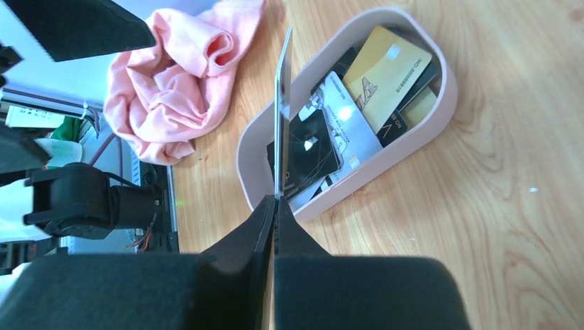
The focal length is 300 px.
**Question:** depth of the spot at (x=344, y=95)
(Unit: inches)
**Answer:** approx. 9.3 inches

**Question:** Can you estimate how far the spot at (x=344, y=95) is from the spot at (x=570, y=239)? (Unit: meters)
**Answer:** approx. 0.162 meters

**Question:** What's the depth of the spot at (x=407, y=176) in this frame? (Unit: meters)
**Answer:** approx. 0.227 meters

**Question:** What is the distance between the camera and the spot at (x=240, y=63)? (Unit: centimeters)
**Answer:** approx. 37.6 centimeters

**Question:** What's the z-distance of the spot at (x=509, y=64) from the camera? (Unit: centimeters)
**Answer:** approx. 19.3 centimeters

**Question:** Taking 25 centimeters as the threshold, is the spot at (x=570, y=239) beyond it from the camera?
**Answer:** nope

